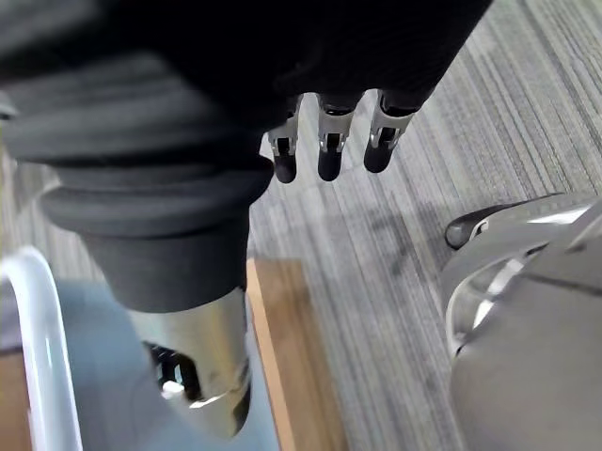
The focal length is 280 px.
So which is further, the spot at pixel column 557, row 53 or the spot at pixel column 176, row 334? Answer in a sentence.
Looking at the spot at pixel column 557, row 53 and the spot at pixel column 176, row 334, the one further back is the spot at pixel column 557, row 53.

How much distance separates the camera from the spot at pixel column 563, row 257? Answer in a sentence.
The depth of the spot at pixel column 563, row 257 is 10.3 centimeters.

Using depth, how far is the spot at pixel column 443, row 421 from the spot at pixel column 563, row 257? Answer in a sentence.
distance from the spot at pixel column 443, row 421 to the spot at pixel column 563, row 257 is roughly 54.6 centimeters

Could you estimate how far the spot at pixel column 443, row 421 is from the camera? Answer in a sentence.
From the lens, the spot at pixel column 443, row 421 is about 51.0 centimeters away.

